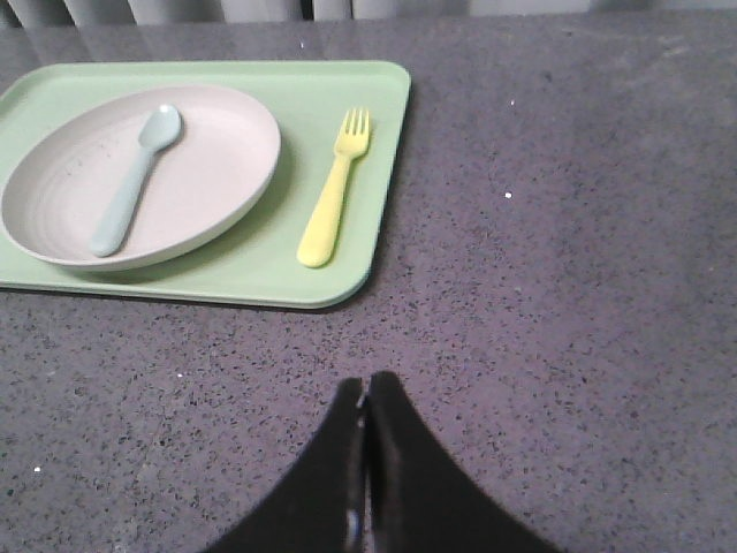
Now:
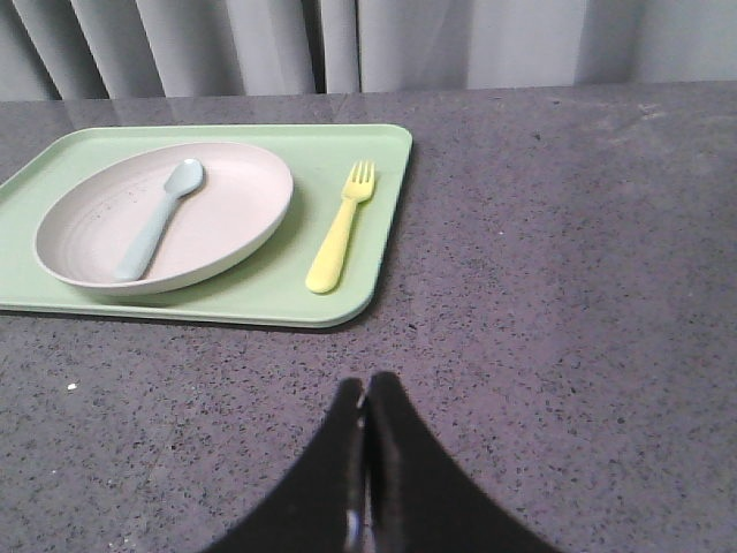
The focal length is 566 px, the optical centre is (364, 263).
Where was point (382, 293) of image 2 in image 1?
[380, 266]
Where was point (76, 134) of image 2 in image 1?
[40, 72]
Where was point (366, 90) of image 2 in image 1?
[359, 16]
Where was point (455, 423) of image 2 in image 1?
[459, 417]
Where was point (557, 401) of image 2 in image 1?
[567, 392]
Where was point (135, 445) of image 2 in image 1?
[121, 440]
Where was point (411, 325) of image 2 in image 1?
[411, 304]
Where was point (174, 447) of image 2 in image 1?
[163, 443]
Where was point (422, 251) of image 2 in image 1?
[422, 217]
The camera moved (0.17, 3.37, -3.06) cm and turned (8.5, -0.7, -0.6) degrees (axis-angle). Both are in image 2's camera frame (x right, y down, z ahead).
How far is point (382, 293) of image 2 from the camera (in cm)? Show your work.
In image 1: (380, 266)
Lens distortion: small
Corrected for the turn = (380, 266) rotated by (-8.5, 0.7, 0.6) degrees = (387, 351)
Parallax in y = 351 - 293 = 58 px
Pixels from centre = 351 - 263 = 88 px
Depth = (focal length * move down - pixels from centre * move ahead) / parallax = (566 * 3.37 - 88 * (-3.06)) / 58 = (1907.42 - (-269.28)) / 58 = 2176.7 / 58 = 37.5 cm
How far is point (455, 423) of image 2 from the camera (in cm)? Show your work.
In image 1: (459, 417)
Lens distortion: small
Corrected for the turn = (459, 417) rotated by (-8.5, 0.7, 0.6) degrees = (469, 513)
Parallax in y = 513 - 423 = 90 px
Pixels from centre = 513 - 263 = 250 px
Depth = (focal length * move down - pixels from centre * move ahead) / parallax = (566 * 3.37 - 250 * (-3.06)) / 90 = (1907.42 - (-765)) / 90 = 2672.42 / 90 = 29.7 cm
